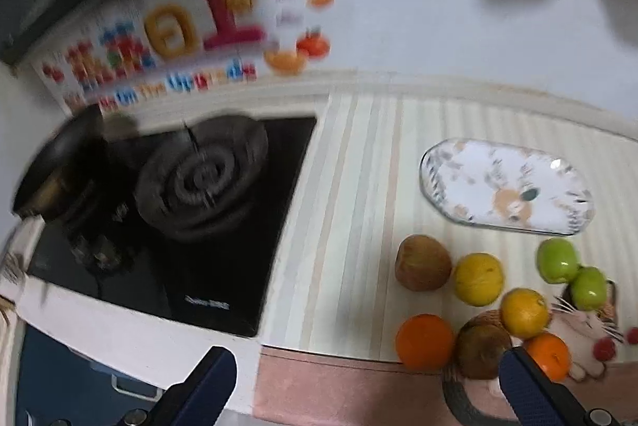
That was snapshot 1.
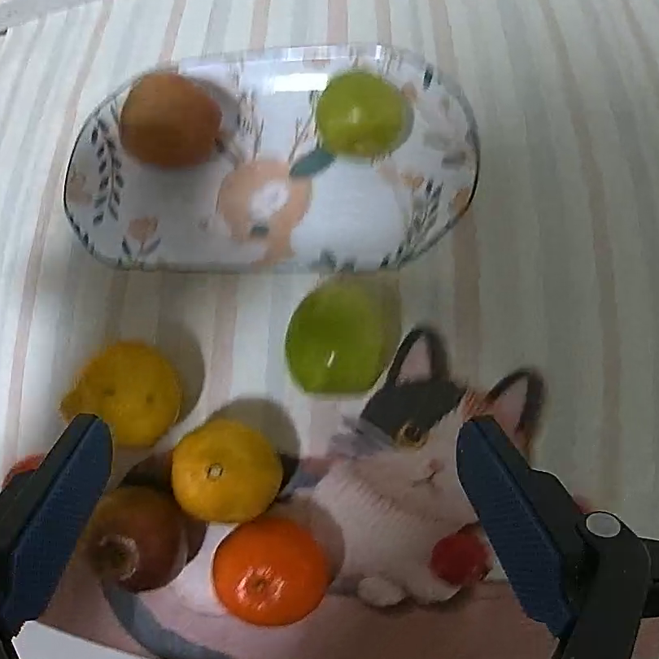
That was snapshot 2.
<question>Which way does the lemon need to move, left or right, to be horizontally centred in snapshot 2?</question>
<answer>right</answer>
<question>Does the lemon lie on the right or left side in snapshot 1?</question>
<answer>right</answer>
